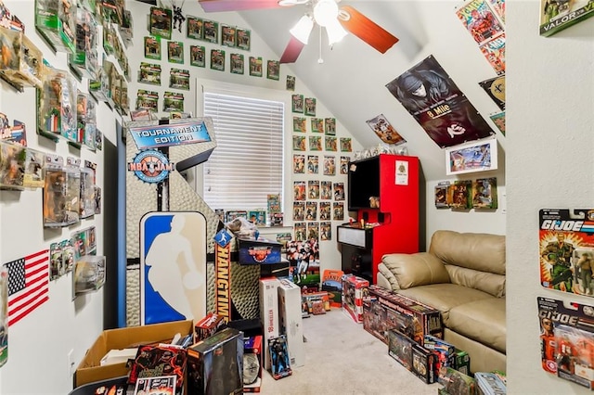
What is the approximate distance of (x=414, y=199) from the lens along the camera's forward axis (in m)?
3.35

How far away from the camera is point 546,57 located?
74 cm

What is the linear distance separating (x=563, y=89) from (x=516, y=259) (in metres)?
0.45

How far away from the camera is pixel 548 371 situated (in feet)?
2.39

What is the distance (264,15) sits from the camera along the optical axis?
10.2 feet

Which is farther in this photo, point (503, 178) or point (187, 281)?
point (503, 178)

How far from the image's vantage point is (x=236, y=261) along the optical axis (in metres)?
2.14

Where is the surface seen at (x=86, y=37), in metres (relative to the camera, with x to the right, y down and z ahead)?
(-1.00, -0.77, 1.38)

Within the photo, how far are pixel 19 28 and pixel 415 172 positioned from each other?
3305mm

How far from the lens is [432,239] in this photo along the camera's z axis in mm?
3164

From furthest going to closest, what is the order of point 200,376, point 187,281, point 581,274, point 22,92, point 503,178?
point 503,178 > point 187,281 > point 200,376 > point 22,92 > point 581,274

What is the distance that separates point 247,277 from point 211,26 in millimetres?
2779

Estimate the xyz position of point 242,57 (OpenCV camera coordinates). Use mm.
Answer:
(-637, -1650, 3383)

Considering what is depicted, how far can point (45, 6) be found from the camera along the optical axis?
40.9 inches

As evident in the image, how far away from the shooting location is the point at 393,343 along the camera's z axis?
224 centimetres

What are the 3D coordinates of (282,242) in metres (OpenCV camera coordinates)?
(-0.18, 0.55, 3.51)

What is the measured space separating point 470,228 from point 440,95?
1.39 m

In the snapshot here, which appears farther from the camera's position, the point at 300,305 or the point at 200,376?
the point at 300,305

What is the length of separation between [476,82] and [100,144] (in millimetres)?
2709

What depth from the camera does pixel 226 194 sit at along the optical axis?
3301mm

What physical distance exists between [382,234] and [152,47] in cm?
313

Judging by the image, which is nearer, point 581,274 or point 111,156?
point 581,274

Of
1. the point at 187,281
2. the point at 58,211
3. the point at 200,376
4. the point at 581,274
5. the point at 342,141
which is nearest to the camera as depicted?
the point at 581,274
